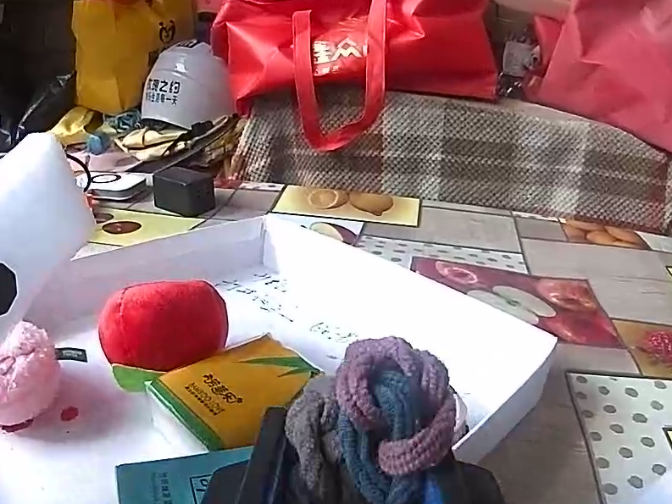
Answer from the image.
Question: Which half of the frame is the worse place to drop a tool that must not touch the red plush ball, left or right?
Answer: left

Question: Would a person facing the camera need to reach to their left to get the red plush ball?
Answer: no

